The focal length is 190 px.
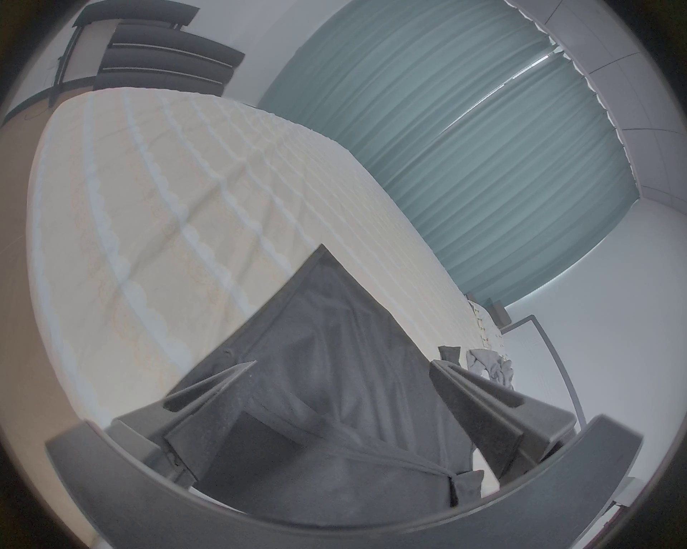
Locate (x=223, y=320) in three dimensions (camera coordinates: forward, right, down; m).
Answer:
(0.143, -0.103, 0.040)

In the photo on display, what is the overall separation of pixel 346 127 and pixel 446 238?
1300 millimetres

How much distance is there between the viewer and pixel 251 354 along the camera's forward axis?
138mm

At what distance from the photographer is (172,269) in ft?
0.421

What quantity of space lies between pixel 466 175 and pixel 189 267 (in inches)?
67.98

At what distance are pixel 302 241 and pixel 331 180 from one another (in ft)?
1.118

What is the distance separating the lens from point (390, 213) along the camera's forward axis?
0.873 meters

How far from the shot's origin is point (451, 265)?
5.082 feet

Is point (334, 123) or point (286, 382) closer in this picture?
point (286, 382)

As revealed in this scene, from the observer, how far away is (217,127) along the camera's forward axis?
0.879ft

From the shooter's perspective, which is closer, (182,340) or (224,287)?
(182,340)

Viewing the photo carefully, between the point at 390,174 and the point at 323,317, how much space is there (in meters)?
1.551

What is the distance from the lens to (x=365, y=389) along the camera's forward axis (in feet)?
0.648

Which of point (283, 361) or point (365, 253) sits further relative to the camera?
point (365, 253)

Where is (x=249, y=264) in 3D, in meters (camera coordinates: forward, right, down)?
(0.191, -0.101, -0.011)

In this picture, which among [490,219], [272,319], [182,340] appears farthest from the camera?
[490,219]

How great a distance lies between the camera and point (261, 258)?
20.6 centimetres

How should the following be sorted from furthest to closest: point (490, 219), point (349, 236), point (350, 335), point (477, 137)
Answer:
point (490, 219), point (477, 137), point (349, 236), point (350, 335)

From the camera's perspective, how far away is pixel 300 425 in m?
0.125

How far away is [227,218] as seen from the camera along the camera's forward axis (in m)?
0.197

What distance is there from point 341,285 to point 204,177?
0.245 metres

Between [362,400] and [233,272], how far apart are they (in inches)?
7.74

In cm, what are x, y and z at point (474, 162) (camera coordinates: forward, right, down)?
(112.6, 103.7, -88.0)
